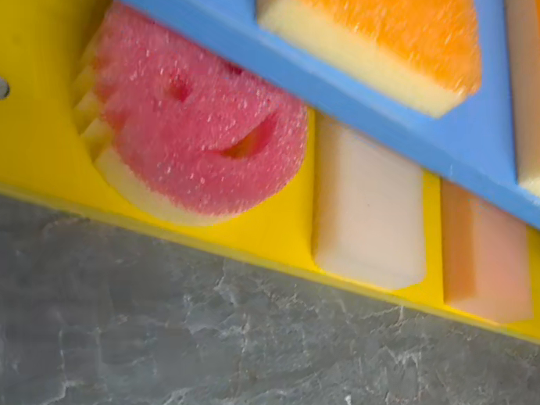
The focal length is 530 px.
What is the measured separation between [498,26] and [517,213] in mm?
77

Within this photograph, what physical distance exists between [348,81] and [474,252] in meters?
0.24

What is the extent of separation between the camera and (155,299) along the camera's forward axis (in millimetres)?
257

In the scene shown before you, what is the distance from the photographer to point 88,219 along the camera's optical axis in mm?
252

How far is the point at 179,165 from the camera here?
0.23 meters

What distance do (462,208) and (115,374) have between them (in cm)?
25.3

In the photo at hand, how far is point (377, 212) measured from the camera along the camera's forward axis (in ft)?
0.99

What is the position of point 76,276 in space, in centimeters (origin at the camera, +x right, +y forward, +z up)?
(-8.1, 24.2, -3.1)

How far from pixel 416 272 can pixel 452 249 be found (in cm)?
7.2

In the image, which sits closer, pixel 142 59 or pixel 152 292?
pixel 142 59

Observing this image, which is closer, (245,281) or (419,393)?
(245,281)

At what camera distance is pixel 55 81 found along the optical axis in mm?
250

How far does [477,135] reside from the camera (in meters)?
0.19

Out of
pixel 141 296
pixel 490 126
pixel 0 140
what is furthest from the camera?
pixel 141 296

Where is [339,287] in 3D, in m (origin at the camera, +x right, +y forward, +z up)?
(0.044, 0.323, -0.050)

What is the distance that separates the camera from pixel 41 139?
240 mm

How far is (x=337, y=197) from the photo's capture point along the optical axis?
0.30m

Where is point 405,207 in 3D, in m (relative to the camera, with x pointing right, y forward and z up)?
(0.085, 0.319, -0.004)

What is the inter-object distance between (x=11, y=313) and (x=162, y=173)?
0.257 feet

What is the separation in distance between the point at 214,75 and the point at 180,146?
0.129ft

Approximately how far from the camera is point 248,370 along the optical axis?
272 millimetres

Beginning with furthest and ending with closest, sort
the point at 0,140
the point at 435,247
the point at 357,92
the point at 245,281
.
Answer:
1. the point at 435,247
2. the point at 245,281
3. the point at 0,140
4. the point at 357,92
